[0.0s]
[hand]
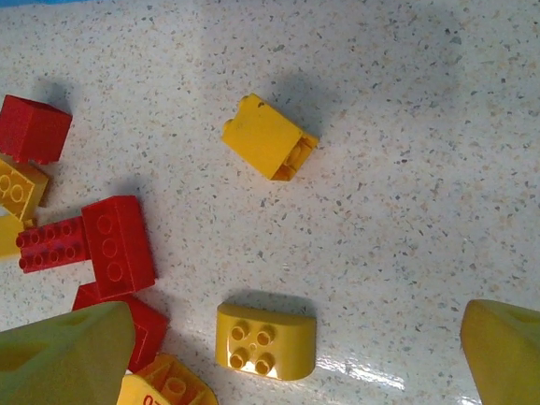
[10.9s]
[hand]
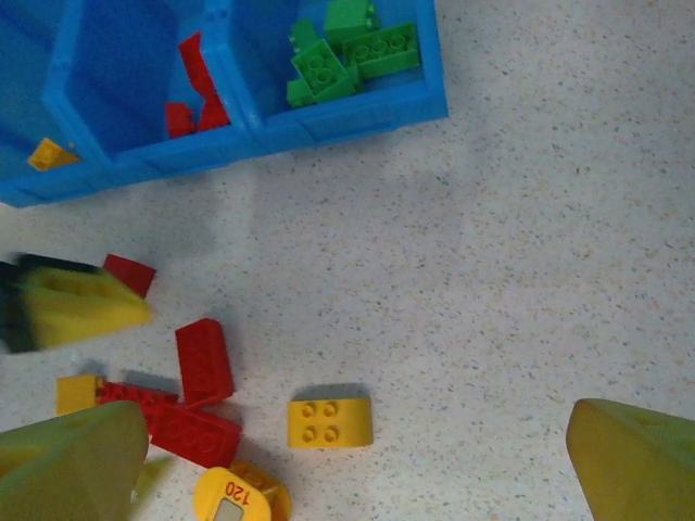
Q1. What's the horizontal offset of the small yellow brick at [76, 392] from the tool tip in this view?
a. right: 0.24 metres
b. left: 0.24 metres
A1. b

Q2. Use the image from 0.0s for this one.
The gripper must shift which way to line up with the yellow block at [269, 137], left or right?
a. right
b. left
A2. b

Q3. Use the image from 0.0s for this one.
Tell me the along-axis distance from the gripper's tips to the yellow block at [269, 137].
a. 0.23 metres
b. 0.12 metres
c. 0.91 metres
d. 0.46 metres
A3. b

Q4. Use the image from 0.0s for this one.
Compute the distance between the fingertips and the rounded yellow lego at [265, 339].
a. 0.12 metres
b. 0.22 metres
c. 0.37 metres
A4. a

